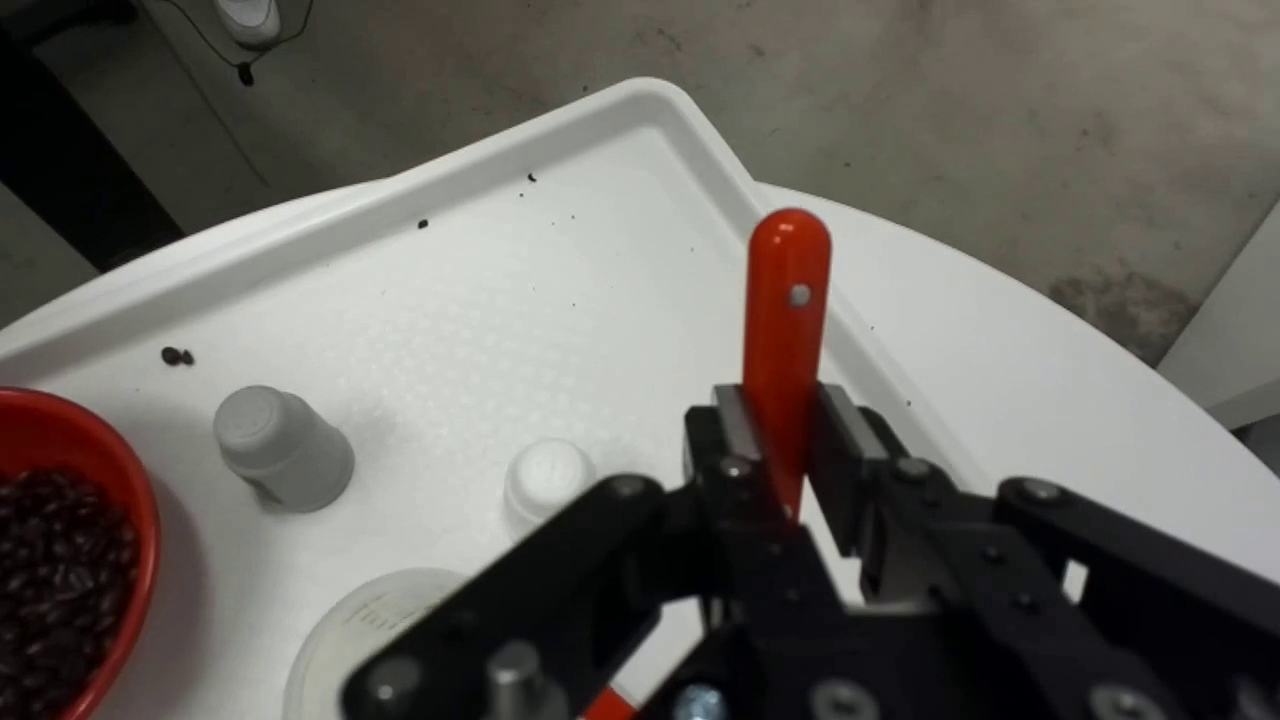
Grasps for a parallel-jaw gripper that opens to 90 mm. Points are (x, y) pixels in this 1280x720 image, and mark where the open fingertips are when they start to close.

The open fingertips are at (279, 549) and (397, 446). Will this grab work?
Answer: No

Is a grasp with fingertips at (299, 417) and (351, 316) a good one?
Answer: No

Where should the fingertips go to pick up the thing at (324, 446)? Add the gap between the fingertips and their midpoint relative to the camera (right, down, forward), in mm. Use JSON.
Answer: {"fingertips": [[228, 505], [338, 398]], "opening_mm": 61, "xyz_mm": [-151, 39, 315]}

